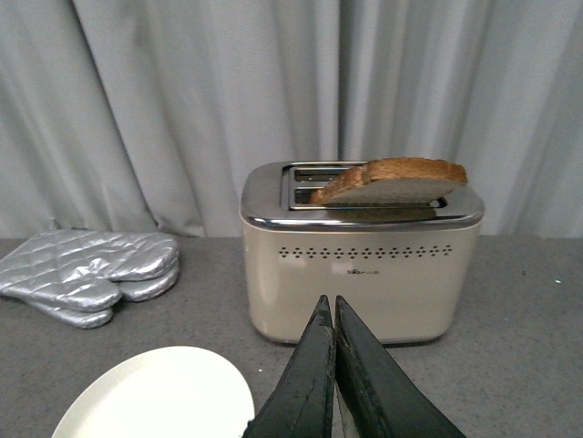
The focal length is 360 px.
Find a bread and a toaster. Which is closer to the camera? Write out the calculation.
Bread: pixel (389, 180), depth ≈ 27.4 cm
Toaster: pixel (395, 259), depth ≈ 35.6 cm
Compare the depths: 27.4 < 35.6
Answer: bread
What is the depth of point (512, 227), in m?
0.666
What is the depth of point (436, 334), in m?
0.424
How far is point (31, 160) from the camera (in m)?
0.571
